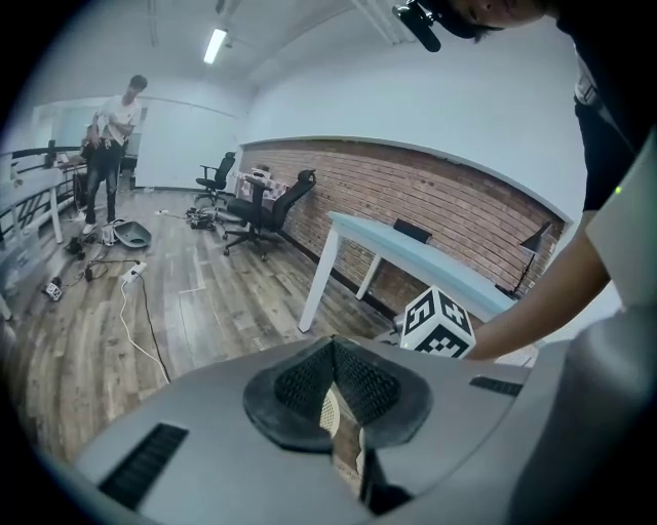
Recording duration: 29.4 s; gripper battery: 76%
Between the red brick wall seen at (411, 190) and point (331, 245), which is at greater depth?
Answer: The red brick wall seen at (411, 190)
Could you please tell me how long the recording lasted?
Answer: The recording lasted 29.4 s.
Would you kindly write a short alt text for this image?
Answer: A fisheye view past a dark gripper into a room with office chairs, tables and two people.
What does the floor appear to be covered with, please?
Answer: Wood-look planks
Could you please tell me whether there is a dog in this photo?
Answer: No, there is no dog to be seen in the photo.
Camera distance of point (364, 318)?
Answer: 127.1cm
